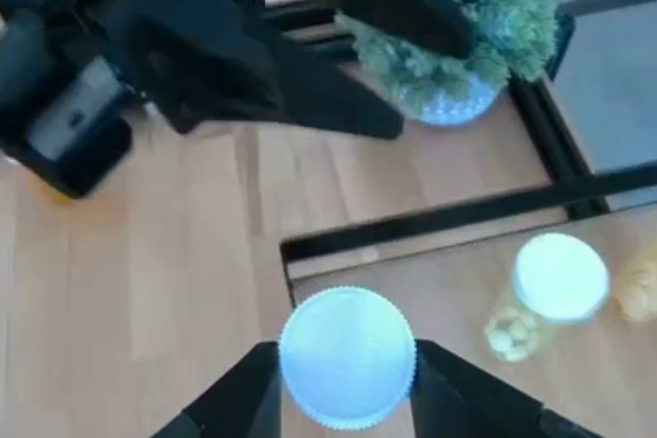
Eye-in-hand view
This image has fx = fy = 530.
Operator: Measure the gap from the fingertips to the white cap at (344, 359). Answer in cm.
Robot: 0.6
